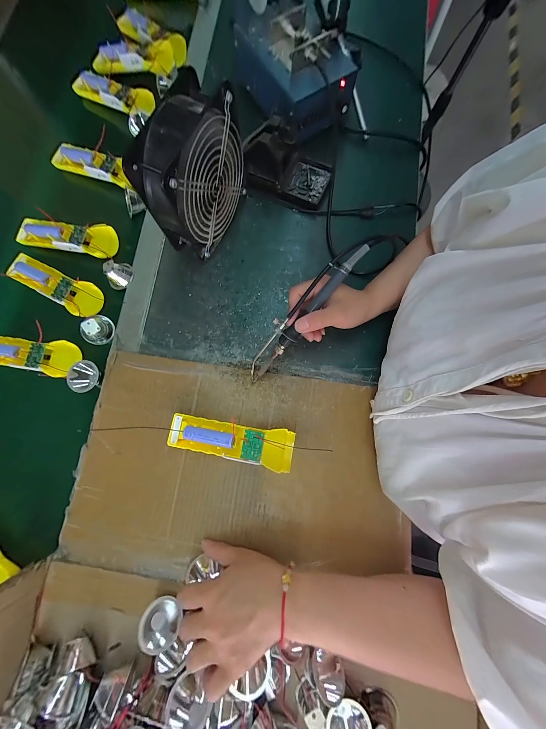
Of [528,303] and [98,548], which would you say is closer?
[528,303]

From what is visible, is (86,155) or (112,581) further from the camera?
(86,155)

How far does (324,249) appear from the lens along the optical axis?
38.4 centimetres

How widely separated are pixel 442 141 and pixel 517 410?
3.872 ft

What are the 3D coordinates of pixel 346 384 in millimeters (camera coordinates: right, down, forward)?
(103, 27, 344)

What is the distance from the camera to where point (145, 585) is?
299 millimetres

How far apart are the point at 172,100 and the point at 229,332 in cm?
24.7

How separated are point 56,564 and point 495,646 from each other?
17.56 inches

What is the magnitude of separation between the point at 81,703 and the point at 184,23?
90.0 centimetres

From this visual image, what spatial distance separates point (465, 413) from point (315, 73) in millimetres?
428

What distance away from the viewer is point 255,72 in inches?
13.21

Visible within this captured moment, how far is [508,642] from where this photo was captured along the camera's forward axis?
173mm

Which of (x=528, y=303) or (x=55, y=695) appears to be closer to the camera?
(x=528, y=303)

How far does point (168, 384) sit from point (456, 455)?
0.335 meters

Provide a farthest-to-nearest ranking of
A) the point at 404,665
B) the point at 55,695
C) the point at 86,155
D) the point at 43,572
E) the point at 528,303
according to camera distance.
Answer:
the point at 86,155 > the point at 43,572 > the point at 55,695 > the point at 404,665 > the point at 528,303

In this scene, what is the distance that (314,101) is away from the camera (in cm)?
34.2

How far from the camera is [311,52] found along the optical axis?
297 mm

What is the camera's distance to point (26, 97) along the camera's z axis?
1.521ft

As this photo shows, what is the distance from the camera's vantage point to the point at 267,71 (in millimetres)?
321

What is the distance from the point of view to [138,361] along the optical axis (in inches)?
13.74

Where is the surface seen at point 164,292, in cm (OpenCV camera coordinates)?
(-16.4, -10.9, 37.2)

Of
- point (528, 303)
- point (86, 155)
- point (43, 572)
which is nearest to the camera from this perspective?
point (528, 303)

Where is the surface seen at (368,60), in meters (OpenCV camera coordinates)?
(0.128, -0.409, 0.332)
